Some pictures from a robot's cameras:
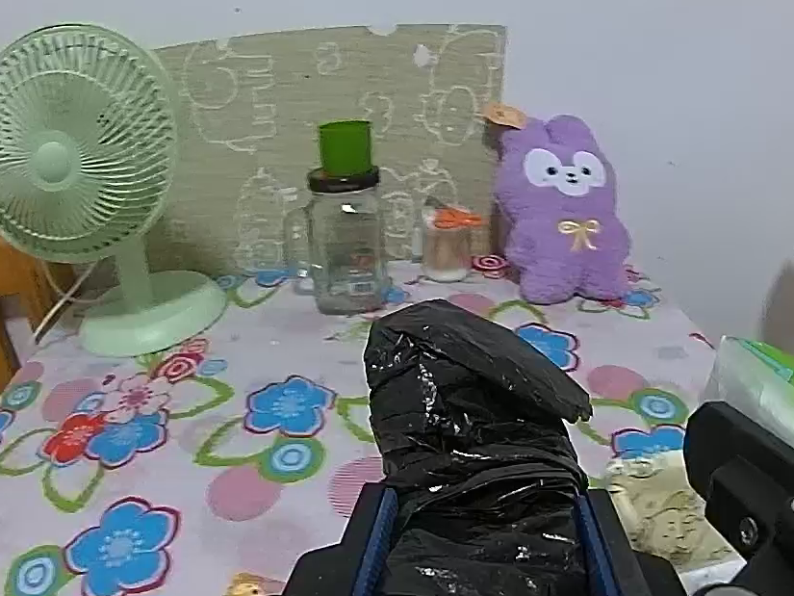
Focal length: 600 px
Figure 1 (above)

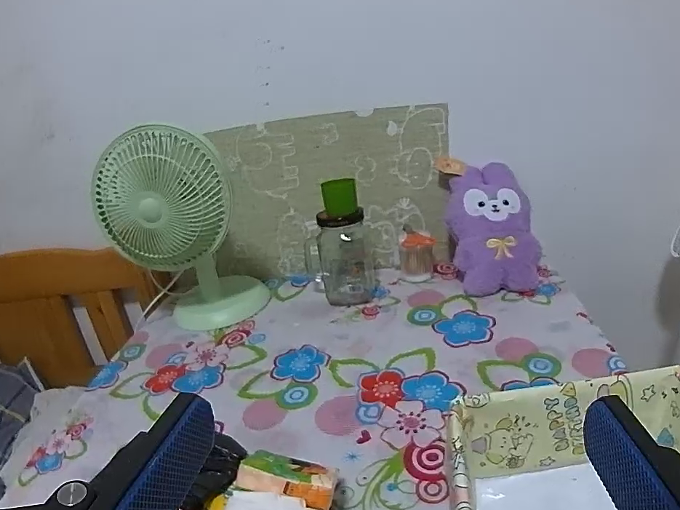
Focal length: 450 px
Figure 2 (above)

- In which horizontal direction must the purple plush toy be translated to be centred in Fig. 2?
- left
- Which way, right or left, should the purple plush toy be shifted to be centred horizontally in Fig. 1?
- left
